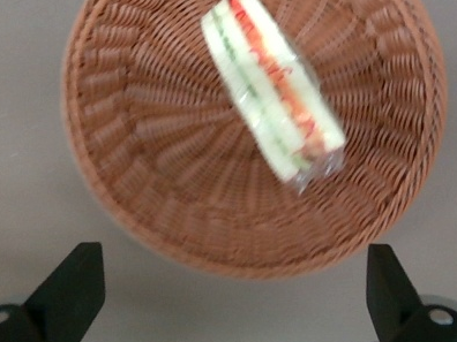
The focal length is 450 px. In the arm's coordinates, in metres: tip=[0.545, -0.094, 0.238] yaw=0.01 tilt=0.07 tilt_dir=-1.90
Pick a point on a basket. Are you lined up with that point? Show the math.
Basket: at (142, 136)
Where the gripper would land: (256, 143)
Gap right in the image ≈ -0.106 m
Gap up in the image ≈ -0.025 m
Image right, in the arm's axes = (cos(yaw), sin(yaw)) = (cos(0.01), sin(0.01)) = (1.000, 0.010)
Image up, in the arm's axes = (-sin(yaw), cos(yaw)) = (-0.010, 1.000)
Move = gap right × image right + gap up × image up = -0.106 × (1.000, 0.010) + (-0.025) × (-0.010, 1.000) = (-0.106, -0.026) m
Target = tip + move = (0.545, -0.094) + (-0.106, -0.026) = (0.439, -0.120) m
Distance to move = √((-0.106)² + (-0.026)²) = 0.109 m
Lined up (within 0.02 m)? 0.109 ≥ 0.02, so no
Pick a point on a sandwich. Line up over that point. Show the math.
Sandwich: at (271, 84)
Where the gripper would land: (256, 143)
Gap right in the image ≈ 0.010 m
Gap up in the image ≈ 0.036 m
Image right, in the arm's axes = (cos(yaw), sin(yaw)) = (cos(0.01), sin(0.01)) = (1.000, 0.010)
Image up, in the arm's axes = (-sin(yaw), cos(yaw)) = (-0.010, 1.000)
Move = gap right × image right + gap up × image up = 0.010 × (1.000, 0.010) + 0.036 × (-0.010, 1.000) = (0.010, 0.036) m
Target = tip + move = (0.545, -0.094) + (0.010, 0.036) = (0.555, -0.058) m
Distance to move = √(0.010² + 0.036²) = 0.037 m
Already lined up (within 0.02 m)? 0.037 ≥ 0.02, so no
